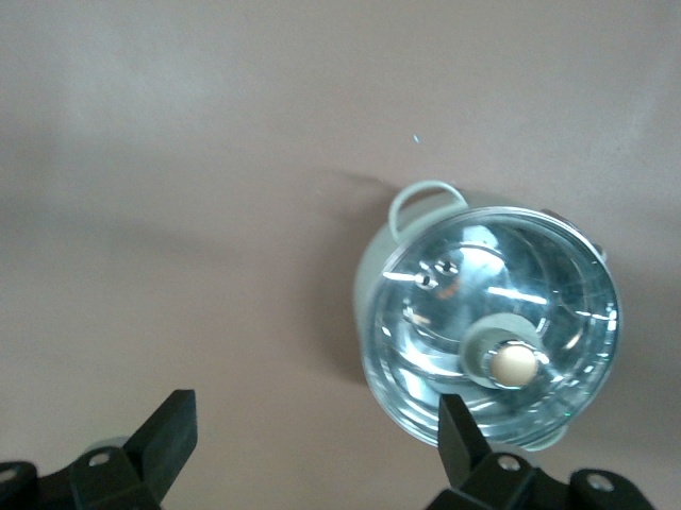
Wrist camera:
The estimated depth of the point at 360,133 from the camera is 18.5 inches.
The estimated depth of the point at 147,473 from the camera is 4.5 inches.
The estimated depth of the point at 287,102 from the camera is 18.2 inches.
